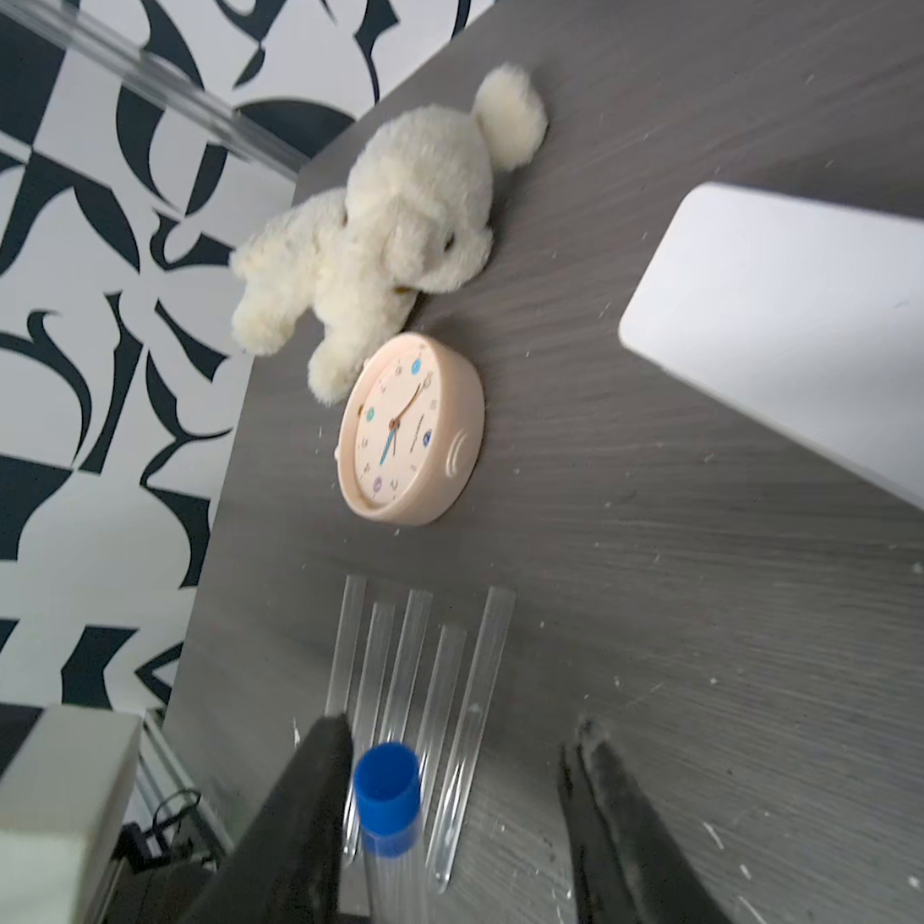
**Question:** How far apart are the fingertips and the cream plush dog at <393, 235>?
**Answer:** 12.1 in.

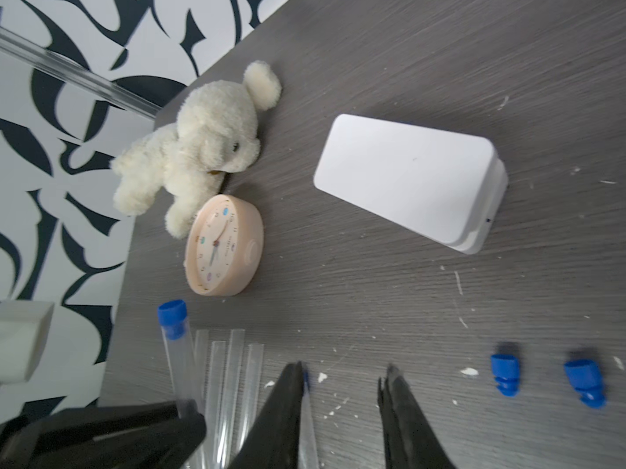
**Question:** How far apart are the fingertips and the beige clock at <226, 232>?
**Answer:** 12.9 in.

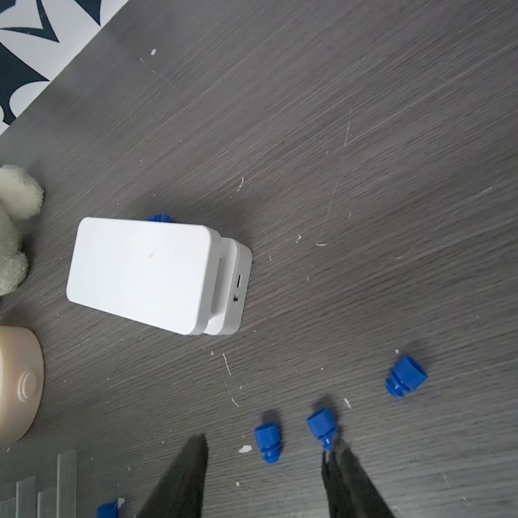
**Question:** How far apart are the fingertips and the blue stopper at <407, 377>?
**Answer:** 4.2 in.

